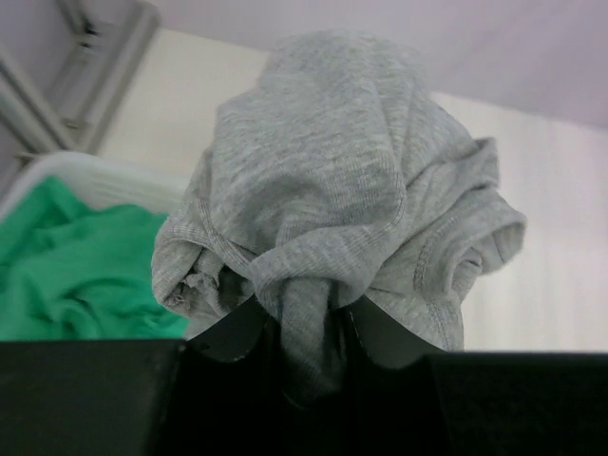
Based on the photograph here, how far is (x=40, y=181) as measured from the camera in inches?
14.64

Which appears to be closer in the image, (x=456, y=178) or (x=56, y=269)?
(x=456, y=178)

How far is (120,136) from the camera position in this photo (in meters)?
0.526

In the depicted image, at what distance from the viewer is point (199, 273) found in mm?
128

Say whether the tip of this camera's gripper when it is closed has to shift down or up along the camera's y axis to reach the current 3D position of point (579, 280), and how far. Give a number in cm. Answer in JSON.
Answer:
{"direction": "down", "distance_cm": 5.6}

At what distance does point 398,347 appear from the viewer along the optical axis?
73mm

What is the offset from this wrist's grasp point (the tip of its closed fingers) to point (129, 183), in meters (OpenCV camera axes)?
(-0.192, -0.067, 0.244)

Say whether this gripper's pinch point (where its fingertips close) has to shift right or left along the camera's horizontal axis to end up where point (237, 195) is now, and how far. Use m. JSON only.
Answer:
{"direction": "left", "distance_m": 0.023}

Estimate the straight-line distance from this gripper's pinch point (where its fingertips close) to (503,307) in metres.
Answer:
0.439

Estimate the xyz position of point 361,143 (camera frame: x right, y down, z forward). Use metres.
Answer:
(0.016, -0.025, 0.111)

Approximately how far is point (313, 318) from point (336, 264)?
0.015 m

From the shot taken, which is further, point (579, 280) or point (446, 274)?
point (579, 280)

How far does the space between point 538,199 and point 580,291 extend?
150 millimetres

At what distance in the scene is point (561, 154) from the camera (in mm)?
627

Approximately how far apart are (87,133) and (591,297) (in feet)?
2.382

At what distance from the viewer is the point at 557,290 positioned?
0.516 m

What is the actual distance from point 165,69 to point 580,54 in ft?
2.074

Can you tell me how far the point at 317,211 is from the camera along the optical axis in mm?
110

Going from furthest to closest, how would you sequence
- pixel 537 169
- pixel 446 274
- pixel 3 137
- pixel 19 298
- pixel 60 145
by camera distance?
pixel 537 169 → pixel 60 145 → pixel 3 137 → pixel 19 298 → pixel 446 274

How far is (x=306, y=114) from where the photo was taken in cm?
12.6

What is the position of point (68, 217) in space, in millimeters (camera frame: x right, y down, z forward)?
(-251, -12, 385)

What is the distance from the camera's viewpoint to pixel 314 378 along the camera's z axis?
90mm

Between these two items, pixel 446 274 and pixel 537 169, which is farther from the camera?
pixel 537 169

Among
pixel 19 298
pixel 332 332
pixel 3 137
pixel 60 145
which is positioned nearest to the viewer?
pixel 332 332

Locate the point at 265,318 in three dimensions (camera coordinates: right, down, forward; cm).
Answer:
(-1.1, 2.3, 9.4)

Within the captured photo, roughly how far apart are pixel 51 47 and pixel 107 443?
73.9 cm

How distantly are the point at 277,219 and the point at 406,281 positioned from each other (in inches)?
1.97
